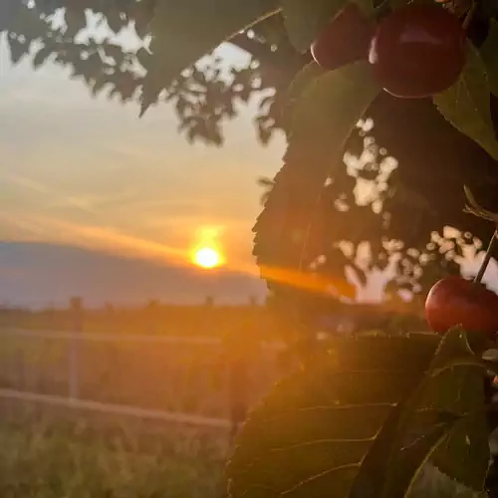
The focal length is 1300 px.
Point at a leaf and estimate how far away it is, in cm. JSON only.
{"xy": [309, 167], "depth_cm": 31.0}
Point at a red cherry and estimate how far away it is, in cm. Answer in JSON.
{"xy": [417, 51], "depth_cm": 29.1}
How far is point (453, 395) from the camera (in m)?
0.311
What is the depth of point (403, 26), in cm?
29.1
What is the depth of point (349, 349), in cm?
31.7
